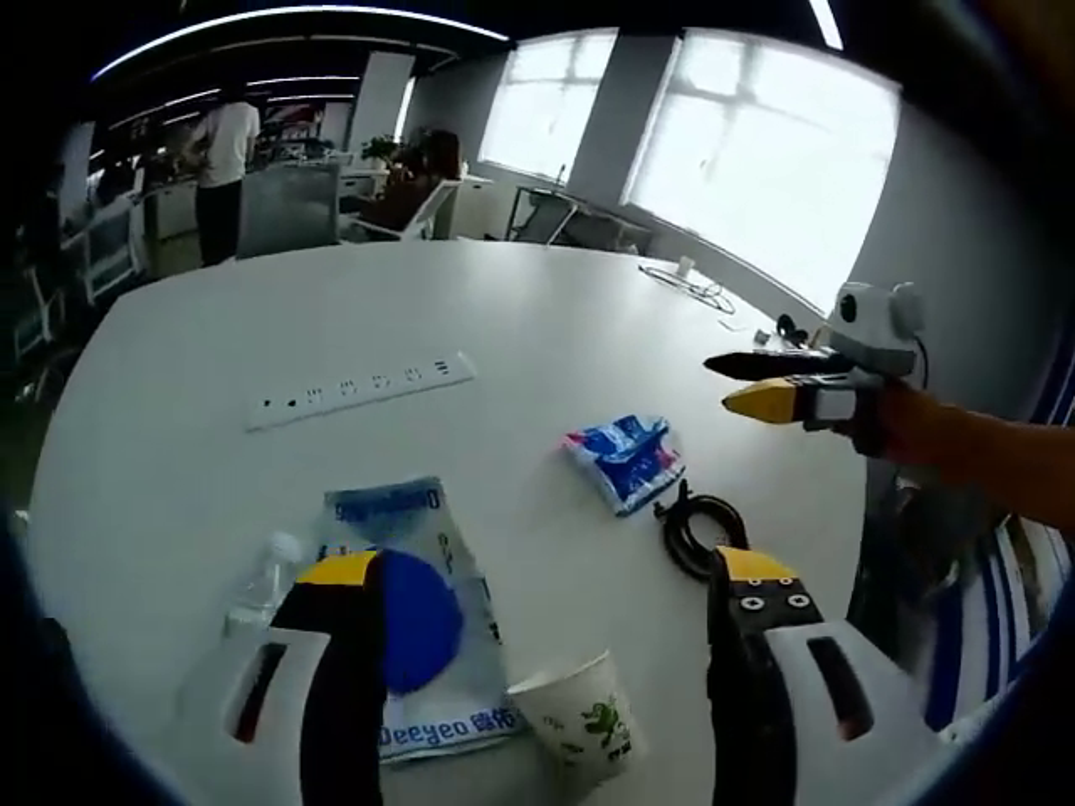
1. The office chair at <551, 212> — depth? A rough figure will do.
130 centimeters
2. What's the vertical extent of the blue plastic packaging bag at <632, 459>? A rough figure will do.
4 centimeters
